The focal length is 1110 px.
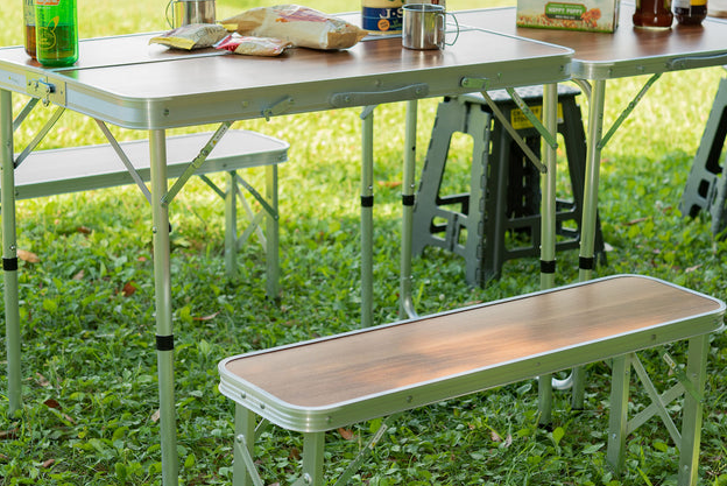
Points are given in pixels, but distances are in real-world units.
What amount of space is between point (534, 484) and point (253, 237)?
2.16m

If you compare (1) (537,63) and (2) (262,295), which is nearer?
(1) (537,63)

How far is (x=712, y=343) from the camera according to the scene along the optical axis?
378 cm

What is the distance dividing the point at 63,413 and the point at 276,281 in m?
1.08

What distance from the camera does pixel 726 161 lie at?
4866 millimetres

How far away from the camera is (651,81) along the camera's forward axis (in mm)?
3130

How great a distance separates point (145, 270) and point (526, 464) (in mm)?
1904

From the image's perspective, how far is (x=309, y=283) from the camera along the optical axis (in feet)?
14.1

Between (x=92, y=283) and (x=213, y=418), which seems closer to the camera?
(x=213, y=418)

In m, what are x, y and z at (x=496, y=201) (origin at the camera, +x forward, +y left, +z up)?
(4.35, -0.52, 0.16)

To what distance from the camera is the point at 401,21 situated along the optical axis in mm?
3083

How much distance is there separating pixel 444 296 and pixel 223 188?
5.11 feet

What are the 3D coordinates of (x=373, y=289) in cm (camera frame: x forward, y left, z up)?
(408, -4, -17)

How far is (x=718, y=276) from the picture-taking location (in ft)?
14.4

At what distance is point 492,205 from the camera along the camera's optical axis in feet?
14.3

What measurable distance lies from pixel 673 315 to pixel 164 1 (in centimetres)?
952

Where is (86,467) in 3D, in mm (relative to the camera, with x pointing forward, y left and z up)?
(2978, 743, -604)

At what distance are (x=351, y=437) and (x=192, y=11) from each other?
127 cm

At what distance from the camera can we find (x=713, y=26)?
137 inches

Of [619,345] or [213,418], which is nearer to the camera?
[619,345]

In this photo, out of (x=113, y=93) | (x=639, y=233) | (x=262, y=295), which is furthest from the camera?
(x=639, y=233)

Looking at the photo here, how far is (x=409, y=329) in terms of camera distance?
2.61 m

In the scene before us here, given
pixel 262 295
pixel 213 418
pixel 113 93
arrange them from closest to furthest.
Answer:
pixel 113 93 < pixel 213 418 < pixel 262 295
